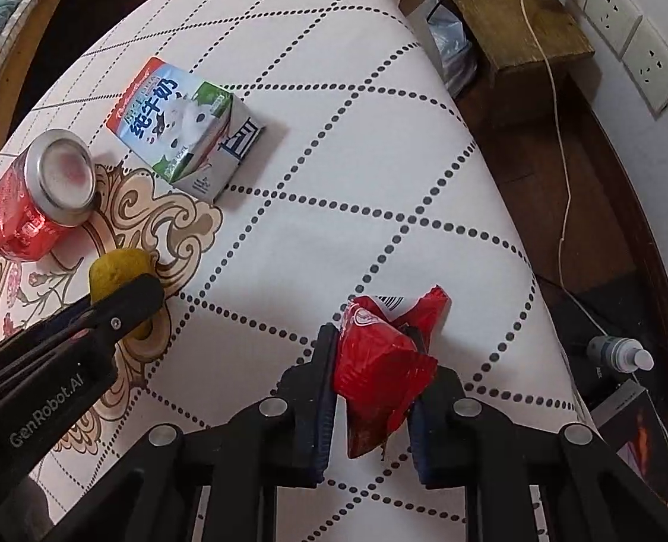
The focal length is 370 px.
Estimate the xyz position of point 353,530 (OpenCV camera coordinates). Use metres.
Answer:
(0.005, 0.110, 0.127)

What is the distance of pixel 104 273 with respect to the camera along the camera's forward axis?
0.15 metres

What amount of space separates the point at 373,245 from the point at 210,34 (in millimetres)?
179

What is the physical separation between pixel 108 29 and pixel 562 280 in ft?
5.56

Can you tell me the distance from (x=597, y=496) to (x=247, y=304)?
14.0 centimetres

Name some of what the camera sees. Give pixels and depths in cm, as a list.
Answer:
- wooden box (515, 13): 34.4 cm
- crumpled red wrapper (381, 366): 7.4 cm
- small bottle (619, 354): 33.6 cm
- peel (114, 268): 15.0 cm

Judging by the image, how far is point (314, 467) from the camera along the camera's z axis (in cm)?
6.5

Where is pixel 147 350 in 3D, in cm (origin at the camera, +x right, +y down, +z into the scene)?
(-9.7, 4.2, 17.0)

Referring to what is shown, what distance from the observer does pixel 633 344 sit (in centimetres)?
32.0

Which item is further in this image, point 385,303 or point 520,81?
point 520,81

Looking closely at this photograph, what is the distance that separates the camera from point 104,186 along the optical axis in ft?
0.66

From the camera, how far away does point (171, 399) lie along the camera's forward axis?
0.530 feet

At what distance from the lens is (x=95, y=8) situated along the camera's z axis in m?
1.16

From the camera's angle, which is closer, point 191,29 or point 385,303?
point 385,303

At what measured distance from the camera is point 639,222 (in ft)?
1.29

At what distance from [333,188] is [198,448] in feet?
0.36

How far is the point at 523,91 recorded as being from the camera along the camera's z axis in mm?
402

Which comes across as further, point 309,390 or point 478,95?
point 478,95
